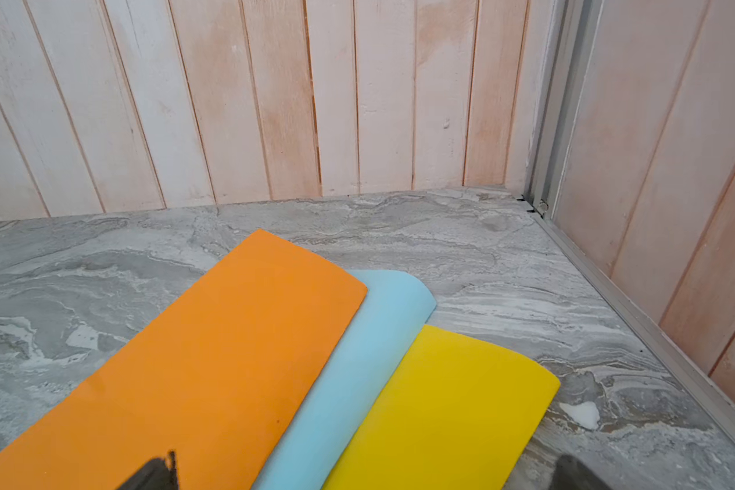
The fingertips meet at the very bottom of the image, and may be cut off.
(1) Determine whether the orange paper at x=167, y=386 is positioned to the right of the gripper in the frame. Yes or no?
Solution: No
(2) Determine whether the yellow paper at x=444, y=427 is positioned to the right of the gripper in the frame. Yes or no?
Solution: Yes
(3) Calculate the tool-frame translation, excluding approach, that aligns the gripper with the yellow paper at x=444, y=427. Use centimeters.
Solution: Aligning the claw with the yellow paper at x=444, y=427 in the gripper's own frame takes 4.3 centimeters right and 8.8 centimeters down.
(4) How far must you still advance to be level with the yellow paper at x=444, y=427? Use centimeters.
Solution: For the fingertips to be even with the yellow paper at x=444, y=427, the arm must advance 9.4 centimeters.
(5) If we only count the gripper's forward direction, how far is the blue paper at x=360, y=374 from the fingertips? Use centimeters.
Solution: Projected onto the approach axis, the distance from the fingertips to the blue paper at x=360, y=374 comes to 13.2 centimeters.
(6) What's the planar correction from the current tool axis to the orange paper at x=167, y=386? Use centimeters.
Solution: In the end effector's frame, pointing the fingers straight at the orange paper at x=167, y=386 calls for a shift of 11.2 centimeters left and 6.9 centimeters down.
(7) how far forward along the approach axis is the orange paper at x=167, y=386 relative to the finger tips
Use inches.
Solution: The forward distance from the fingertips along the gripper's pointing direction to the orange paper at x=167, y=386 is 4.0 inches.
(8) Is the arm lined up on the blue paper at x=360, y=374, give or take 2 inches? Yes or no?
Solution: No
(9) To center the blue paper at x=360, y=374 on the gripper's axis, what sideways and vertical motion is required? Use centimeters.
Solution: The alignment correction needed for the blue paper at x=360, y=374 in the gripper's frame is 0.5 centimeters left and 8.7 centimeters down.
